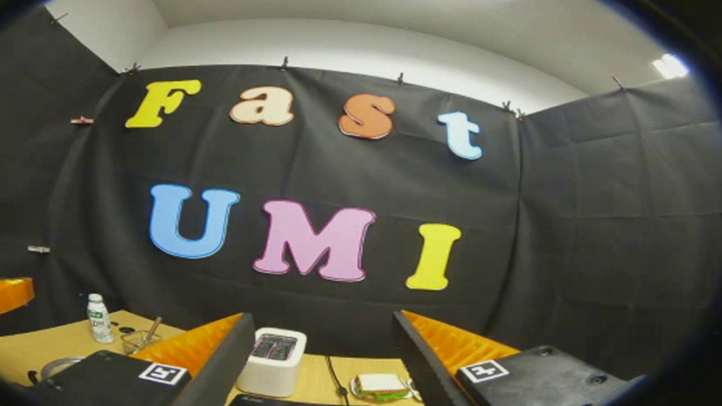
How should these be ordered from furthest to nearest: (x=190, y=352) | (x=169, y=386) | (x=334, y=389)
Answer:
(x=334, y=389) > (x=190, y=352) > (x=169, y=386)

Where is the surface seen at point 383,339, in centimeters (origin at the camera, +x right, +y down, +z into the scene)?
(9.4, 52.7, 79.2)

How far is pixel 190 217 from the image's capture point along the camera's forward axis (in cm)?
75.2

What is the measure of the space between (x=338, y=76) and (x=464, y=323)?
1.196 metres

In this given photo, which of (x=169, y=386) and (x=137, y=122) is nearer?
(x=169, y=386)

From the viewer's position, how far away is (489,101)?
3.429ft

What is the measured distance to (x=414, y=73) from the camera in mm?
1016

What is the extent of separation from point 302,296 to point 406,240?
397mm

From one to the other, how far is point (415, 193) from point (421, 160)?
0.471 ft

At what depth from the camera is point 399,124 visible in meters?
0.940

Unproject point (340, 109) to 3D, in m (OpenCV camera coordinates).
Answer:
(-0.064, -0.398, 0.920)

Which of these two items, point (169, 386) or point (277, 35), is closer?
point (169, 386)

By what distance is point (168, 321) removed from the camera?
2.174 ft

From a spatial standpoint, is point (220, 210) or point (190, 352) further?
point (220, 210)

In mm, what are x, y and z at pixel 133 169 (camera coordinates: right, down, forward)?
(-818, -172, 678)

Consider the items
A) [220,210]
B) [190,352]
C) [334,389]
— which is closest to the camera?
[190,352]

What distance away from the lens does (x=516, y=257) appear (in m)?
0.895

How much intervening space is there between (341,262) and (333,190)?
0.259 m

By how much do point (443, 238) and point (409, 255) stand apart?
0.144 m

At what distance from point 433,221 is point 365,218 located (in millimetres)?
242

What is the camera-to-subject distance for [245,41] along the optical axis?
0.908 m

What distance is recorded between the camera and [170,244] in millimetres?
719

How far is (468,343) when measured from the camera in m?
0.094
